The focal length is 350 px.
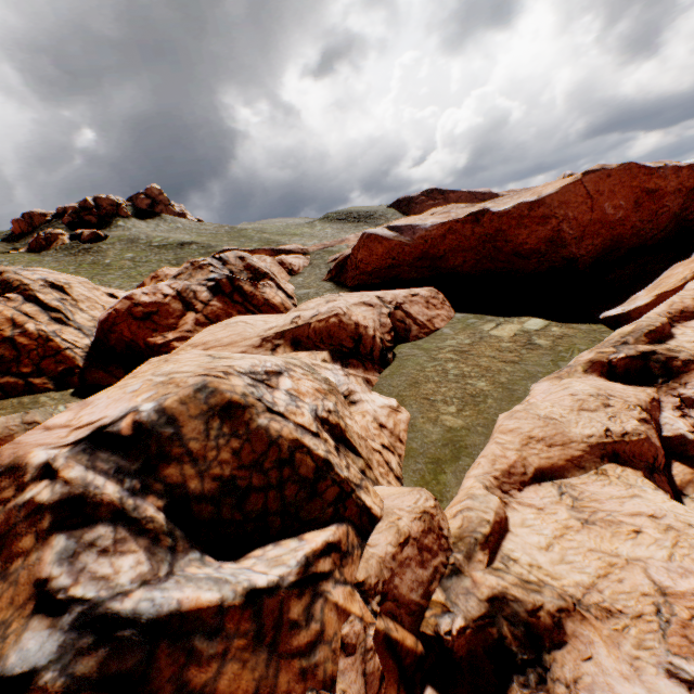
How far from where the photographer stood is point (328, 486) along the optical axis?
827 cm

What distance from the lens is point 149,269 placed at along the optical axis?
49188 mm

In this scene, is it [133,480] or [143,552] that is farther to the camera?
[133,480]

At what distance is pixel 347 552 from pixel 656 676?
6.11m

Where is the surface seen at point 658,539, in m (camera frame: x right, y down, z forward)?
(7.24, 4.47, 8.06)

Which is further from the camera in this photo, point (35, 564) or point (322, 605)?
point (322, 605)

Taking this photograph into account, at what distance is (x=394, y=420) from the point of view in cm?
1566

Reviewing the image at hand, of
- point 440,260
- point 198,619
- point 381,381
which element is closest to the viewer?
point 198,619

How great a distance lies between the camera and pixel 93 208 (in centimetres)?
6581

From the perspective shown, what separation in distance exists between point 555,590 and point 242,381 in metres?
8.93

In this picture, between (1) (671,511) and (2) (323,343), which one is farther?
(2) (323,343)

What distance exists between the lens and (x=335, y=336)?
20.1 meters

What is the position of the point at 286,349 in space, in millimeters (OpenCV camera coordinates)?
(-3469, 156, 20000)

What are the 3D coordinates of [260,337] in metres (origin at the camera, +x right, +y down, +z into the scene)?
(-5.16, -0.55, 20.77)

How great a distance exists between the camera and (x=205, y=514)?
7215 millimetres

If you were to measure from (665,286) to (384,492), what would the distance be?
76.4 ft

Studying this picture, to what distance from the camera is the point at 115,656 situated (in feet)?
15.1

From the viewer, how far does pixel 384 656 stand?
6.89 m

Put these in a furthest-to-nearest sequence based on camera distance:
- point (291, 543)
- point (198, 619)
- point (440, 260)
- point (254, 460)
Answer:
point (440, 260)
point (254, 460)
point (291, 543)
point (198, 619)

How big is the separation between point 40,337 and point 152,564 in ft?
77.2

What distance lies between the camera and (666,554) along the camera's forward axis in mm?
7727

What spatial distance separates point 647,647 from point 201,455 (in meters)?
9.81

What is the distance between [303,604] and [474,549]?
15.3 ft
